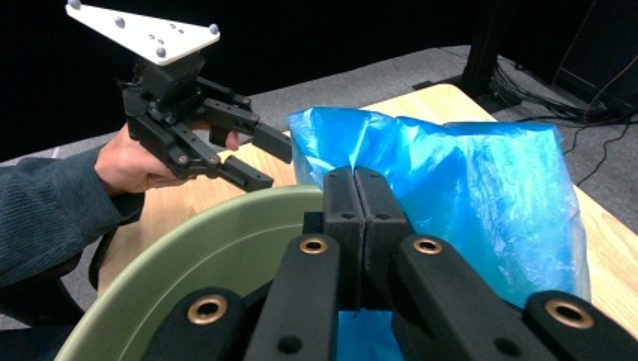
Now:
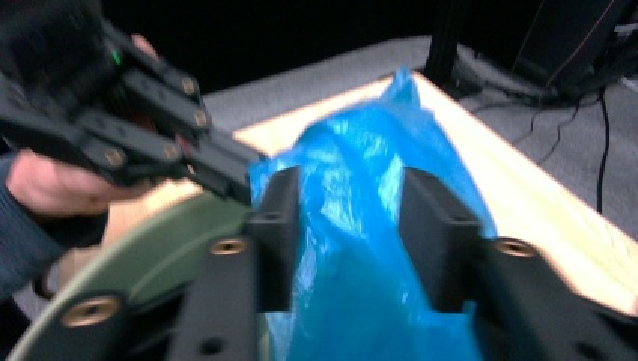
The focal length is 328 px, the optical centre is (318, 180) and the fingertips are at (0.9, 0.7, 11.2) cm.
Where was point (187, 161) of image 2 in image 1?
[222, 166]
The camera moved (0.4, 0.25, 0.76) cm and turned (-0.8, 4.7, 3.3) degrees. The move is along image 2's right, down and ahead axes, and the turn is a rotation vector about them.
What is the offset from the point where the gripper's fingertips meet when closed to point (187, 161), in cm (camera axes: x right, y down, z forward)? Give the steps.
Match in image 1: (222, 166)
Lens distortion: small
Without the rotation = (222, 166) rotated by (0.8, -4.7, -3.3) degrees = (191, 167)
Disparity in y = 167 - 161 = 6 px, too small to triangulate
Depth: about 14.6 cm
Right of the camera = (x - centre x) * depth / focal length = (187 - 318) * 14.6 / 328 = -5.8 cm
Down from the camera = (y - centre y) * depth / focal length = (161 - 180) * 14.6 / 328 = -0.8 cm
From the fingertips = (right, down, depth) - fingertips = (-5.8, -0.8, 14.6) - (0.9, 0.7, 11.2) = (-6.7, -1.5, 3.4) cm
Between the fingers? no
